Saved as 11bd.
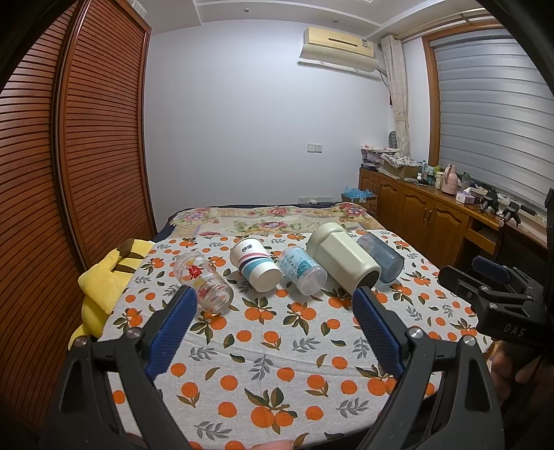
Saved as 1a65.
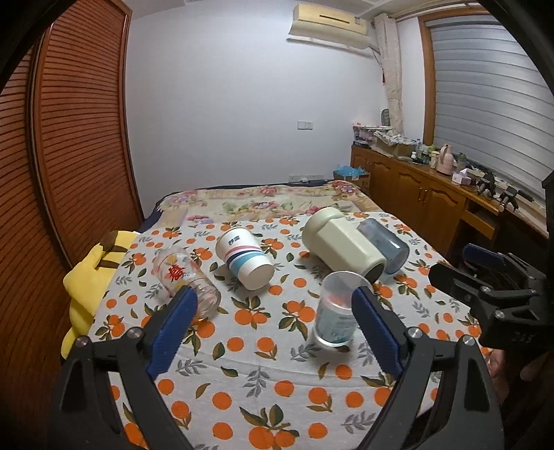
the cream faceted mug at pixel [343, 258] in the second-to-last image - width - 0.075 m.
